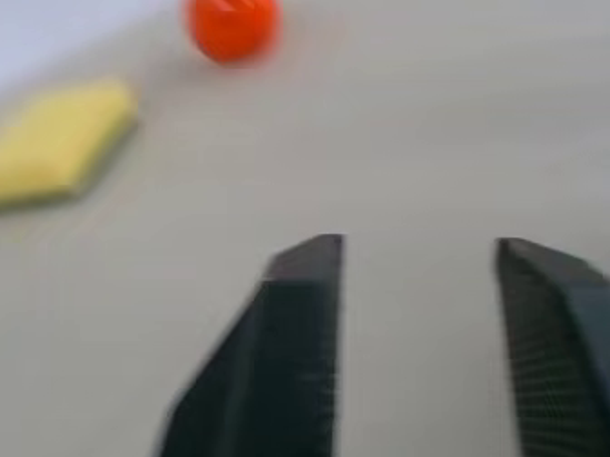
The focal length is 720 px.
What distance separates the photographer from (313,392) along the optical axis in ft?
0.21

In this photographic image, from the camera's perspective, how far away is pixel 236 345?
2.80 inches

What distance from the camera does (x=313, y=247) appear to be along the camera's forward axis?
89 mm

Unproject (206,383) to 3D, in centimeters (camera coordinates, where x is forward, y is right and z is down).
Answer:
(6.9, -0.9, 1.5)

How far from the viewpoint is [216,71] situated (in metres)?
0.51

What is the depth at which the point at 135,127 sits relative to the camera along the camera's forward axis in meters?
0.46

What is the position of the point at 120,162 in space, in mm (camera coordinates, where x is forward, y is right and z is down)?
(417, -104, -38)

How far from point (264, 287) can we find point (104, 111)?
380 mm

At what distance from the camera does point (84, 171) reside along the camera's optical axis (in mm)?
399

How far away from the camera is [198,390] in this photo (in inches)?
2.67

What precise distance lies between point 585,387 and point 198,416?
35 mm

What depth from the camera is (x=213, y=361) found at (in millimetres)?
70

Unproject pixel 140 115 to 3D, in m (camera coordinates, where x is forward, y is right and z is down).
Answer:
(0.472, -0.105, -0.073)

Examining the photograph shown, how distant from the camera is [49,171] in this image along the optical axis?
0.39 meters
